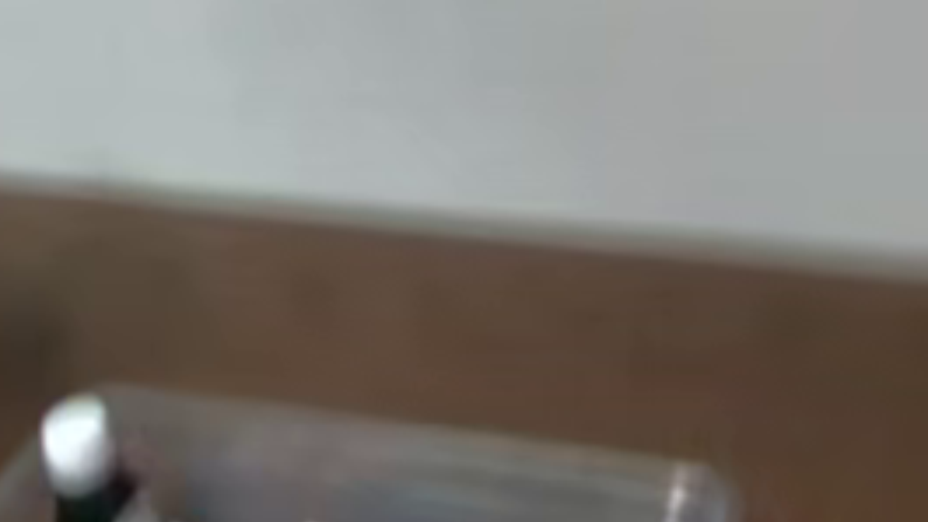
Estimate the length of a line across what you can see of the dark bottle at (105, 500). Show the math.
True size ~ 4.0 cm
Opposite edges: (56, 507), (146, 495)
Size in the image = sqrt((146 - 56)**2 + (507 - 495)**2) = 91 px
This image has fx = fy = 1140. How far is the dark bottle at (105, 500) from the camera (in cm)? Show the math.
Depth = focal length * true size / size in the image = 1140 * 4.0 / 91 = 50.1 cm
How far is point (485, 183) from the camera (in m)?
0.854
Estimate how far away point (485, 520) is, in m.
0.536
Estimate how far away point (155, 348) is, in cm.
73.4
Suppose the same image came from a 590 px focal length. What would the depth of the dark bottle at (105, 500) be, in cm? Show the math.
Depth = focal length * true size / size in the image = 590 * 4.0 / 91 = 25.9 cm
